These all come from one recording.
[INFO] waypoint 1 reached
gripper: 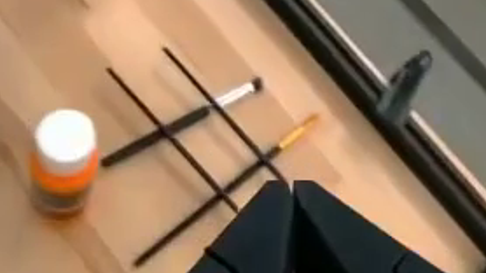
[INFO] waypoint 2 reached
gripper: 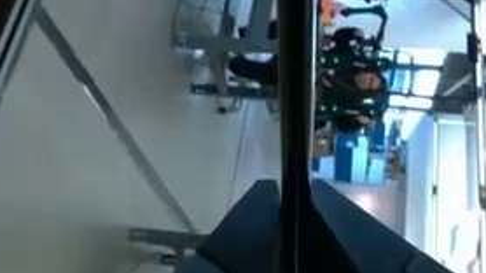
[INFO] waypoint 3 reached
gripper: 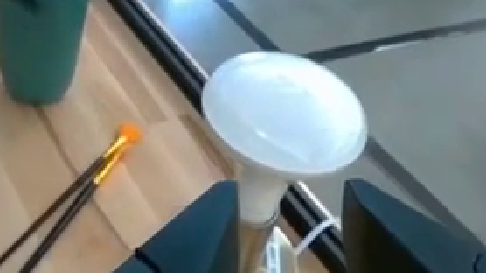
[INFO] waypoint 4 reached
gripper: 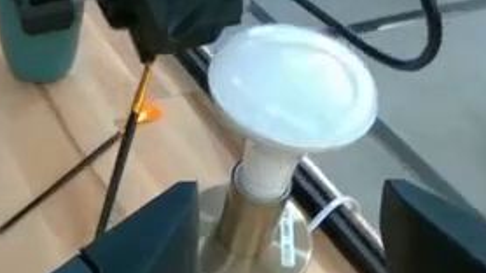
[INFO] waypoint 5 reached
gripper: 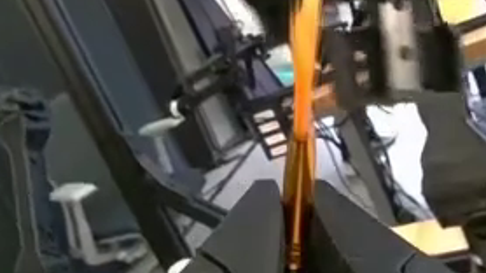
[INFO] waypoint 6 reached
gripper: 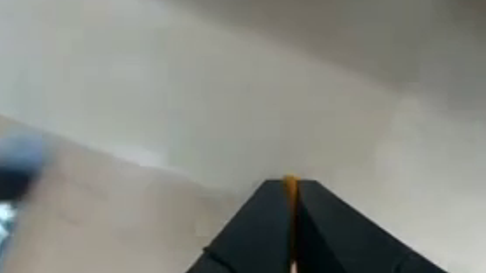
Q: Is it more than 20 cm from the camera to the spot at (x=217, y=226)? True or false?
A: False.
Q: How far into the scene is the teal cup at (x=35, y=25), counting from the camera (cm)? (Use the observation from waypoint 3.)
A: 44.9 cm or so.
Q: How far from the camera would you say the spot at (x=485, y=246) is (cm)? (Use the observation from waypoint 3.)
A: 173.3 cm or so.
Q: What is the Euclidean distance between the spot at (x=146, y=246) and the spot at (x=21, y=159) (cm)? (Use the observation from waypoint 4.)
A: 39.5 cm or so.
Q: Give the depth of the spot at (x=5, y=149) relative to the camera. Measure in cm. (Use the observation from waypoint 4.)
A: Around 44.4 cm.
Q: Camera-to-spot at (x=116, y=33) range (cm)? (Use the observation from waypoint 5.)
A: That's 356.3 cm.
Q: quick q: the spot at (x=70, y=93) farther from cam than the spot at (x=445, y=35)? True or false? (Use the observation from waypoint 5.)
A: True.
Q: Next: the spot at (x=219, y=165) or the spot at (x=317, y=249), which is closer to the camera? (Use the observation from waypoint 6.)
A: Looks like the spot at (x=317, y=249).
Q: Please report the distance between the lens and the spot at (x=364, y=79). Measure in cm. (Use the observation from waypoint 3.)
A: 229.6 cm, roughly.
